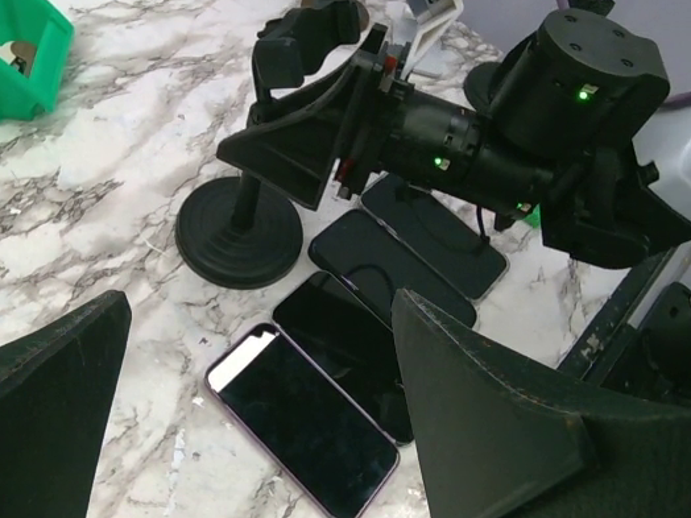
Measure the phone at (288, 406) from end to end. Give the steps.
Physical span ~ 14.5 cm
Edges: (231, 349), (375, 494)
Span in the image = sqrt((375 - 231)**2 + (494 - 349)**2) = 204 px
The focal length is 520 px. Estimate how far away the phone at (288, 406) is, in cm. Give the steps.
Distance = focal length * physical span / span in the image = 520 * 14.5 / 204 = 37.0 cm
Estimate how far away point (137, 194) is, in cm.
46.5
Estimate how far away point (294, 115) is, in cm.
31.5
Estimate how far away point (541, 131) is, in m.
0.28
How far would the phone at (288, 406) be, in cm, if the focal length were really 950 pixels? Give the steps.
Distance = focal length * physical span / span in the image = 950 * 14.5 / 204 = 67.5 cm
